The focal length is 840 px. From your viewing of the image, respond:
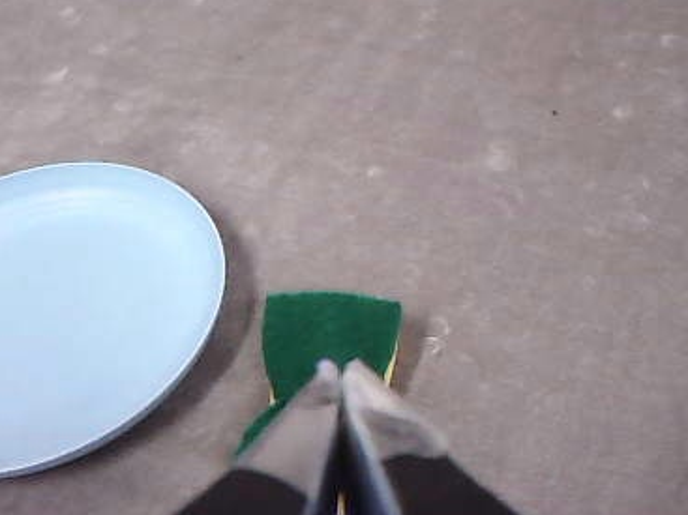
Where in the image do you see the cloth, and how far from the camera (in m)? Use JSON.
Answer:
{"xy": [325, 336], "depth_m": 0.392}

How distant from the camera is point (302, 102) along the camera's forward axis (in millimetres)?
559

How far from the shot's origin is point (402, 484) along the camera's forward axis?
93mm

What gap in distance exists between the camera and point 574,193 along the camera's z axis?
483 mm

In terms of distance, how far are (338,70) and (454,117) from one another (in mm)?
95

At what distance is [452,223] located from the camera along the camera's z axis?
0.476m

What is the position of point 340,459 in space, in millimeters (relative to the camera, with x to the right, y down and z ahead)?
(-1, 28, 116)

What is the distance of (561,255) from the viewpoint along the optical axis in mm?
455

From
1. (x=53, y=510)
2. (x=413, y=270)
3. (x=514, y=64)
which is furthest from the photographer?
(x=514, y=64)

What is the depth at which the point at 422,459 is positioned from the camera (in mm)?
99

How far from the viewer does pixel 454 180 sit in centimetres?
49.9

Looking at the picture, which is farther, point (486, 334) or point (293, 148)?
point (293, 148)

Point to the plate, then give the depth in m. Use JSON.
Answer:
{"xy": [30, 315], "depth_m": 0.451}

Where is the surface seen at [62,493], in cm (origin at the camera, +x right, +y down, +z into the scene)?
(-12.8, 10.7, 39.0)

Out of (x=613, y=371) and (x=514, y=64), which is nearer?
(x=613, y=371)

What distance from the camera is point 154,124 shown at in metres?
0.557

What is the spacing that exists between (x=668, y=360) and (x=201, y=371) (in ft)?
0.745

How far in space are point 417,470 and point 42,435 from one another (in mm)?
348

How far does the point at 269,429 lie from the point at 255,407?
30.8 centimetres
